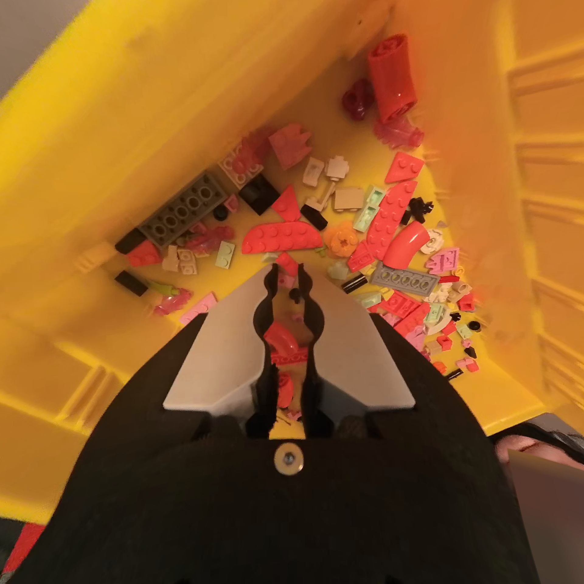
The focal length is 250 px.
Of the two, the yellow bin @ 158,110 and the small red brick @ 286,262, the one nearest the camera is the yellow bin.
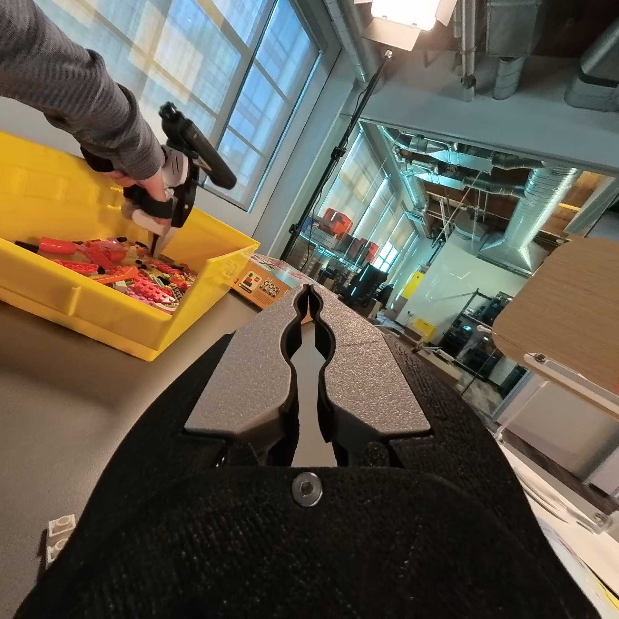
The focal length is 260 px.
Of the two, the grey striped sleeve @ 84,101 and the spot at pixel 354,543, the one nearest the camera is the spot at pixel 354,543.
